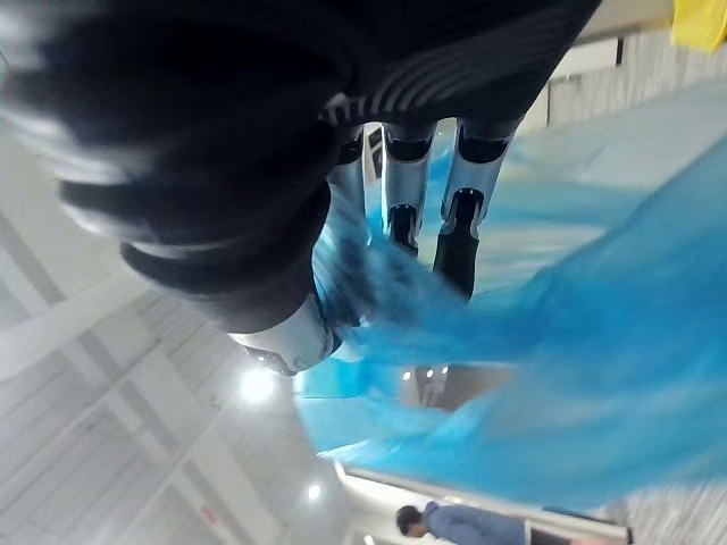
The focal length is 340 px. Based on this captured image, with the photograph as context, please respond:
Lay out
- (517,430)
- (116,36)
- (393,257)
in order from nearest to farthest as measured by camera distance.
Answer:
(116,36) < (393,257) < (517,430)

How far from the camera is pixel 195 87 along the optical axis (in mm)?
40

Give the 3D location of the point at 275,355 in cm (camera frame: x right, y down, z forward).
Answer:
(-2.3, 2.1, 10.3)

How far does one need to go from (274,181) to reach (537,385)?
0.420 ft

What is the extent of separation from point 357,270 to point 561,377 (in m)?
0.090

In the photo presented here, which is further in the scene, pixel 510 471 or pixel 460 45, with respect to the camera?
pixel 510 471

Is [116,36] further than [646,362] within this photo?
No

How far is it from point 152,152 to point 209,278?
0.082ft

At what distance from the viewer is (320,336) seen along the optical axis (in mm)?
110

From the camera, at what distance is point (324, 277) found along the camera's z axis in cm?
11.1

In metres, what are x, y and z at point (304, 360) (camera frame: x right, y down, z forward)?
(-0.015, 0.024, 0.110)

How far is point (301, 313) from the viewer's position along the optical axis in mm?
95

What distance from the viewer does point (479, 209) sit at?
4.41 inches

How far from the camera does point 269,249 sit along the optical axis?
6.5 centimetres

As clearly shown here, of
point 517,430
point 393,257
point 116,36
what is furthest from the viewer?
point 517,430

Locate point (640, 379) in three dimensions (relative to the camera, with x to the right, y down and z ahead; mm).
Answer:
(104, 35, 123)

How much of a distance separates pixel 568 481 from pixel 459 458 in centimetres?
4.9

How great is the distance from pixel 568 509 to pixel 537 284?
89mm

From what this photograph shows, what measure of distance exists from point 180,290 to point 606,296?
0.496ft

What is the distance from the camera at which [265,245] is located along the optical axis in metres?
0.064

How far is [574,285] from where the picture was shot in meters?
0.139

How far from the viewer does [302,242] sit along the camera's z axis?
68mm

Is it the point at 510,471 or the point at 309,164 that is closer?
the point at 309,164
